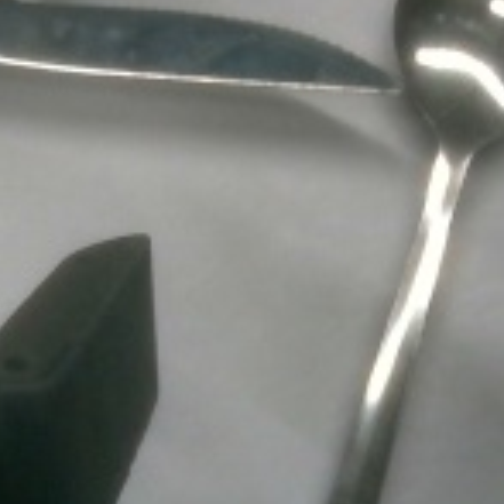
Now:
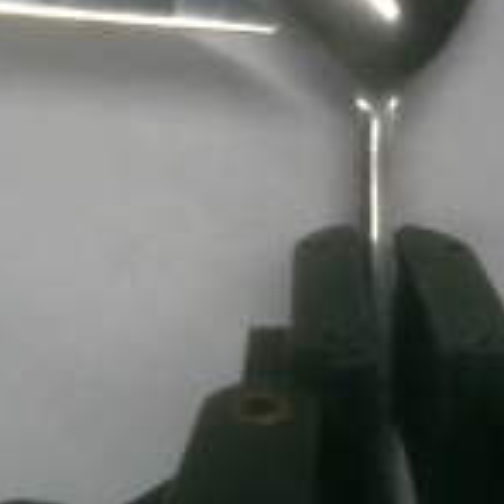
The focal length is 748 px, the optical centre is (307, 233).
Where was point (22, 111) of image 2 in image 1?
[177, 165]
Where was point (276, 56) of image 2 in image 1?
[389, 125]
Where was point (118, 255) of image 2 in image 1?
[255, 284]
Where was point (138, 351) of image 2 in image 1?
[272, 366]
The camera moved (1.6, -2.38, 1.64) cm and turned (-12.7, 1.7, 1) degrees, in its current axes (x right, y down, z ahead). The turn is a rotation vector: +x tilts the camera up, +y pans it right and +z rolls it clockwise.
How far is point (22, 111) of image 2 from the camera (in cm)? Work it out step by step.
Match in image 1: (177, 165)
Lens distortion: small
Corrected for the turn = (177, 165) rotated by (12.7, -1.7, -1) degrees = (145, -7)
Disparity in x = 145 − 22 = 123 px
Pixels from centre = 145 − 307 = -162 px
Depth = (focal length × move right − pixels from centre × move ahead) / disparity = (748 × 1.6 − (-162) × 1.64) / 123 = (1196.8 − (-265.68)) / 123 = 1462.48 / 123 = 11.9 cm
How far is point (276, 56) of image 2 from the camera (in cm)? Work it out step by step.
Match in image 1: (389, 125)
Lens distortion: small
Corrected for the turn = (389, 125) rotated by (12.7, -1.7, -1) degrees = (367, -54)
Disparity in y = -54 − 56 = -110 px
Pixels from centre = -54 − 233 = -287 px
Depth = (focal length × move down − pixels from centre × move ahead) / disparity = (748 × (-2.38) − (-287) × 1.64) / (-110) = (-1780.24 − (-470.68)) / (-110) = -1309.56 / (-110) = 11.9 cm
